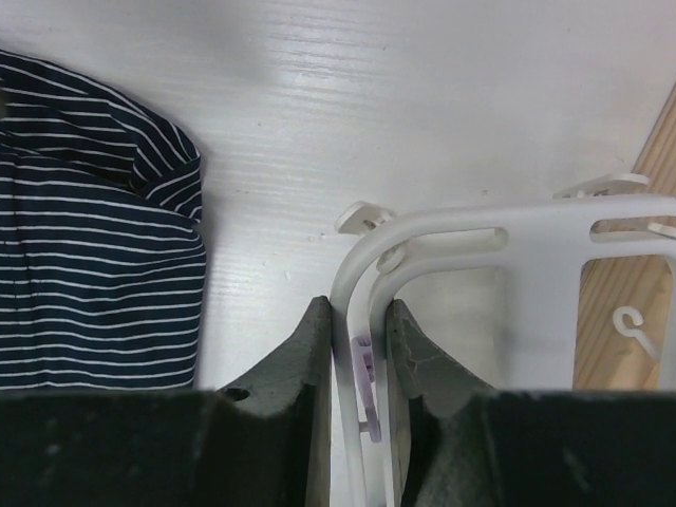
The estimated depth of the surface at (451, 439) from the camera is 4.3 cm.
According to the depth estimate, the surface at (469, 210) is 13.3 cm from the camera.
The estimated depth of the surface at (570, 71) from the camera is 20.9 cm.
